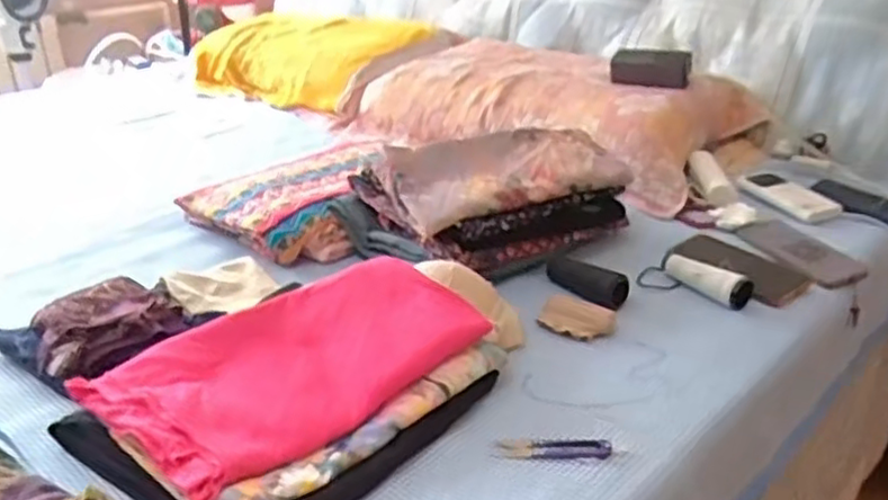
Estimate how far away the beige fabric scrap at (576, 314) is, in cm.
82.2
